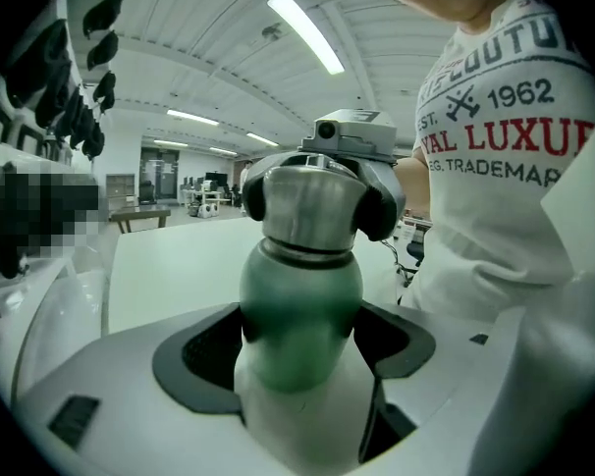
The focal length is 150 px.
What's the as-the-crow-flies distance from the spot at (320,326) to the bottle located at (301,311)? Give it in cm. Just the number.
1.7

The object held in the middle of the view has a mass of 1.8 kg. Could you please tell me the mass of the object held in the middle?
1.8 kg

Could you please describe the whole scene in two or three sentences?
A wide-angle view shows a rounded object with a shiny silver upper part and a green section below, held between dark gripping pads with a small camera-like device above. A person in a white printed T-shirt stands on the right beside a pale table. Behind them is a large room with long ceiling lights, furniture and dark items hanging on the left.

The spot at (282,101) or the bottle located at (301,311): which one is farther away from the camera?
spot at (282,101)

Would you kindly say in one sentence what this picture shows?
It shows a silver and green bottle-like object between dark gripping pads in a bright workroom, with a person in a white printed T-shirt standing nearby.

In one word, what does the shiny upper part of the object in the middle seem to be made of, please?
Metal

